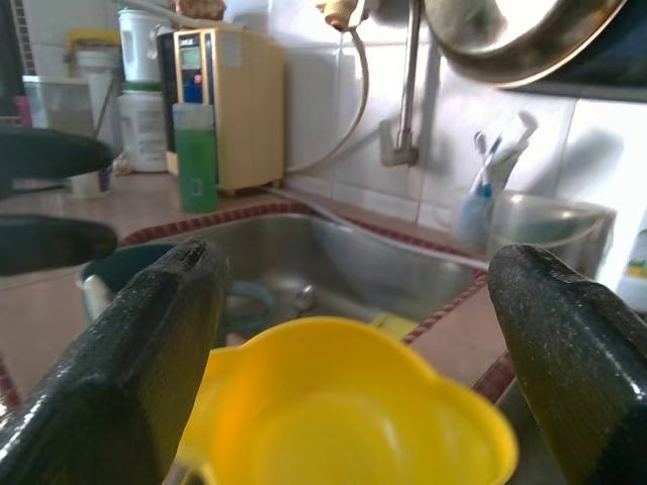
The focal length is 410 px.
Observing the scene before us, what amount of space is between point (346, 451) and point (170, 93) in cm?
79.7

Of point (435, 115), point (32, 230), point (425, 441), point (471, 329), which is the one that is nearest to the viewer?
point (32, 230)

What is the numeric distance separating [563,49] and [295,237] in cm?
48.0

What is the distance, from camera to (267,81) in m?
0.755

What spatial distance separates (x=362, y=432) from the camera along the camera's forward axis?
19.8 centimetres

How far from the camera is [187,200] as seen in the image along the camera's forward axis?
0.667 meters

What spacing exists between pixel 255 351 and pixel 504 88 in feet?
1.628

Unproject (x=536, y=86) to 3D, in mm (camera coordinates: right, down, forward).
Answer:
(262, -189, 501)

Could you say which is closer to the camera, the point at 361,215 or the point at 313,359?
the point at 313,359

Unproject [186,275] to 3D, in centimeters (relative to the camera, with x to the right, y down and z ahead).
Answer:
(-2.7, 0.7, 7.7)

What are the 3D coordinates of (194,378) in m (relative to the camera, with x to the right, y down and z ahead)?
(-0.026, 0.028, 0.079)

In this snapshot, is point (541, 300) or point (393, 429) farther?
point (393, 429)

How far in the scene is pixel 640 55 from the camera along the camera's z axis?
40.7 centimetres

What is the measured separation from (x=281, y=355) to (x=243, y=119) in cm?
60.9

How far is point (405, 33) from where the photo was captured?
0.622m

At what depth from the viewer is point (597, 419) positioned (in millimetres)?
62

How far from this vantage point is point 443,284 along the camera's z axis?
559mm

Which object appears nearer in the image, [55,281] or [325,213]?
[55,281]

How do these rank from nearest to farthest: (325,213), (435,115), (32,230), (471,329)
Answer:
(32,230)
(471,329)
(435,115)
(325,213)

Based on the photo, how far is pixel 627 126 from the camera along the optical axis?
467 millimetres

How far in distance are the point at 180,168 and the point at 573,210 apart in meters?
0.555

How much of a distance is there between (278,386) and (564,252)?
14.88 inches

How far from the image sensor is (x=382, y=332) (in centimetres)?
21.1
